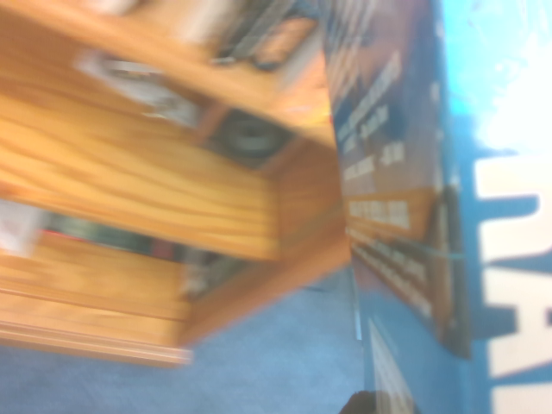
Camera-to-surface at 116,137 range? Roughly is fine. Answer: 78 cm.
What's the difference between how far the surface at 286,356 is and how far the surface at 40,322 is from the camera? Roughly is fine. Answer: 36 cm.
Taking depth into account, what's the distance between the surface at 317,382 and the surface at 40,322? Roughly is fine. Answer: 70 cm.
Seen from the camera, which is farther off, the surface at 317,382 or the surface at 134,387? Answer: The surface at 317,382.
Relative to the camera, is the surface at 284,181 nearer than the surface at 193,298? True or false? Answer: True.
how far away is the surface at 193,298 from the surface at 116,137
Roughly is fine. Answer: 43 cm.
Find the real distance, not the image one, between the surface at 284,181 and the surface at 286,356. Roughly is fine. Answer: 62 cm.
